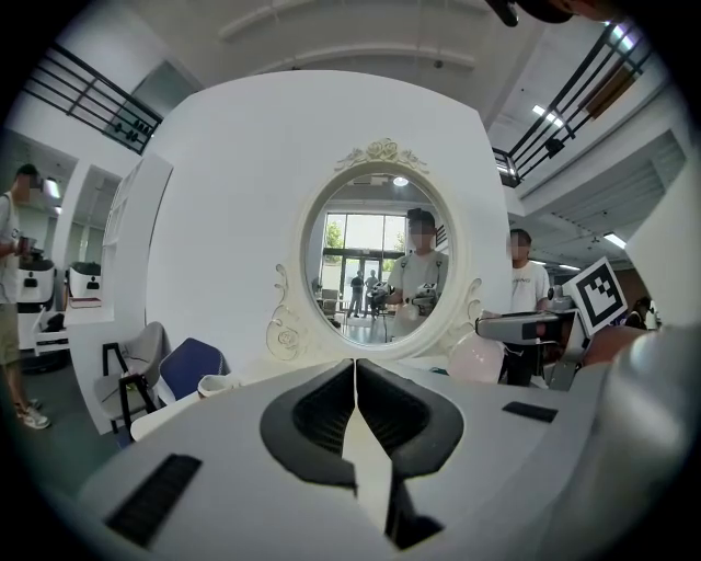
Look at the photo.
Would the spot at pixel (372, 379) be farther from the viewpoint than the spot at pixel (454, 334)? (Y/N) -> N.
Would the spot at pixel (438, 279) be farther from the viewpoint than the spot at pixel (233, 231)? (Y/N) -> N.
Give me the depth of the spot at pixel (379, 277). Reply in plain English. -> I'd estimate 49.0 centimetres.
